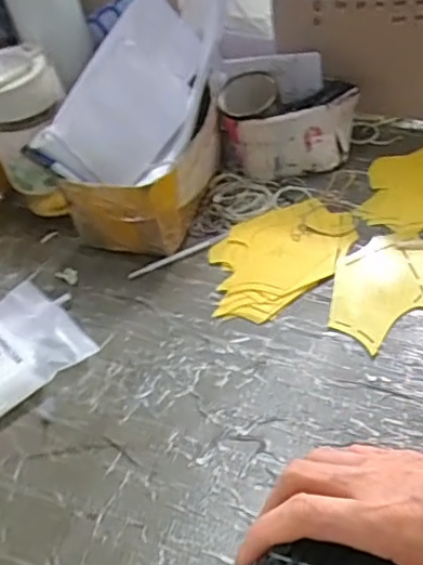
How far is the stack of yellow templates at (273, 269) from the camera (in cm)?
59.1
